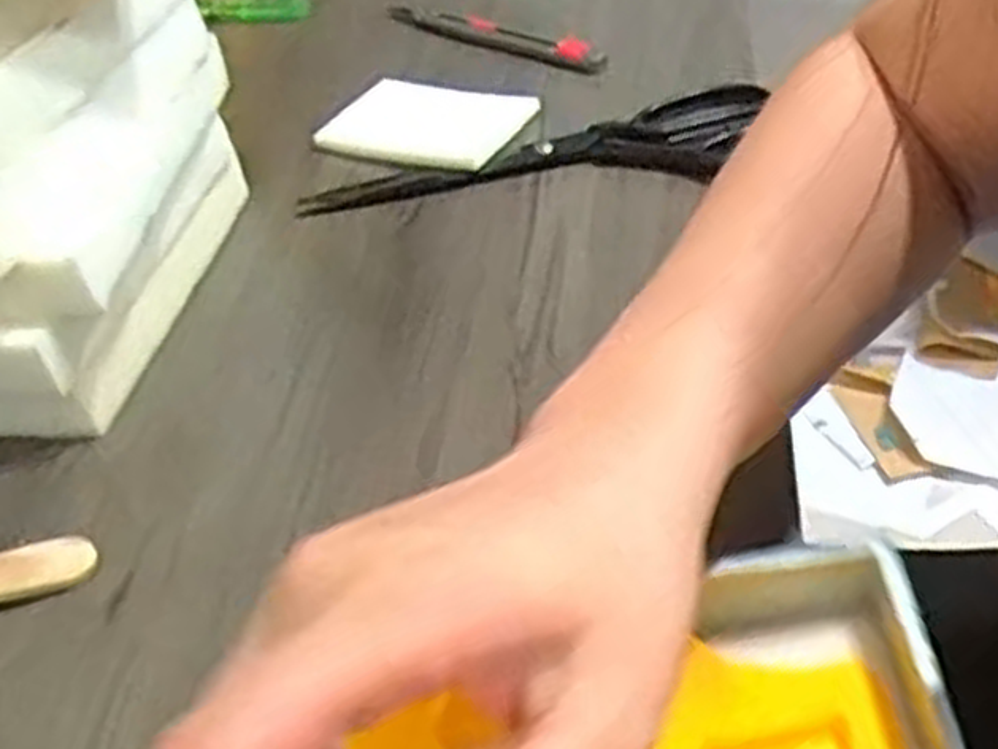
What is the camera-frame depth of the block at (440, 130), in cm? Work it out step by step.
Edge pixels: (313, 144), (540, 101)
Real size across the line of sight ≈ 12.3 cm
Apparent size = √((540 − 313)² + (144 − 101)²) = 231 px
Focal length ≈ 1190 px
Depth = focal length × real size / apparent size = 1190 × 12.3 / 231 = 63.4 cm
